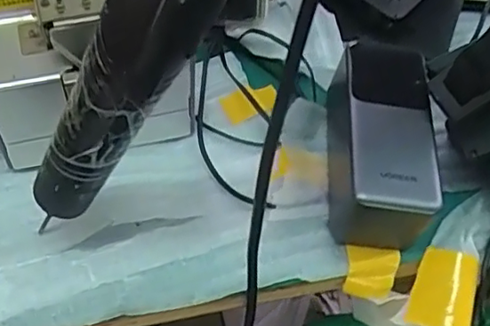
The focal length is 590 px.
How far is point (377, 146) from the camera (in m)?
0.356
